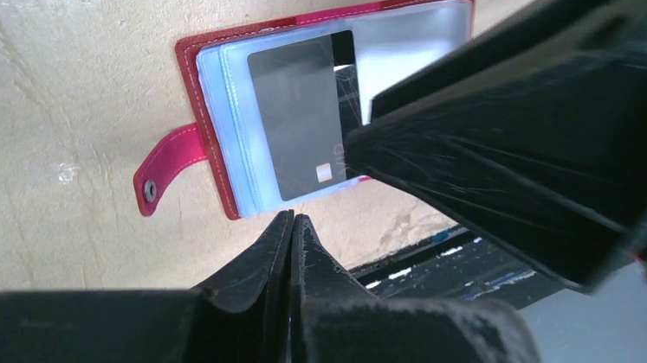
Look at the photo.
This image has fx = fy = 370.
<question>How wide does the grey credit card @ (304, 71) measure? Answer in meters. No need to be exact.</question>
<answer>Roughly 0.05 meters.</answer>
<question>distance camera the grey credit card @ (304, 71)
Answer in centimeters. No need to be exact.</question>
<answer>19 centimeters.</answer>
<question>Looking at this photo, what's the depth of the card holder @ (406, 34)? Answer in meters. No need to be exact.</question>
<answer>0.20 meters, roughly.</answer>
